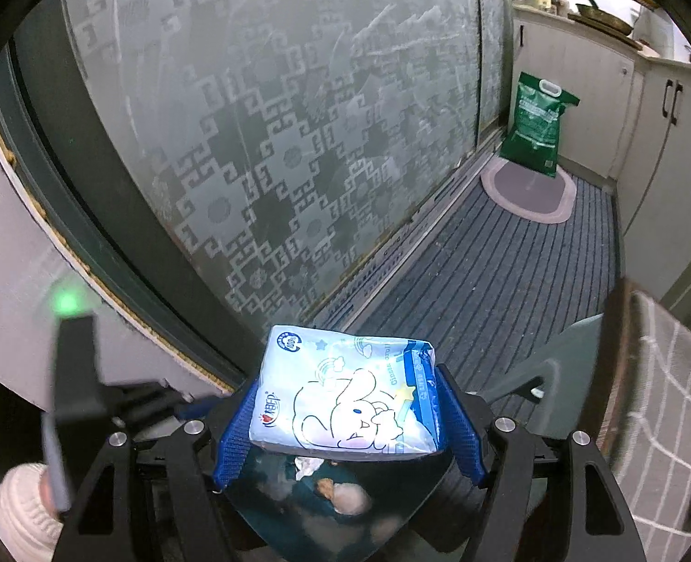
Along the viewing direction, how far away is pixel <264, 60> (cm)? 21.9 cm
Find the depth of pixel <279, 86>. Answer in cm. 25.1 cm
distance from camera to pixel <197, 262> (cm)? 28.0 cm
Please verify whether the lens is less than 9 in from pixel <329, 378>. yes
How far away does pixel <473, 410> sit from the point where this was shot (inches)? 3.1 in
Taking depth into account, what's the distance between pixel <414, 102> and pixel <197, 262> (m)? 0.465 m
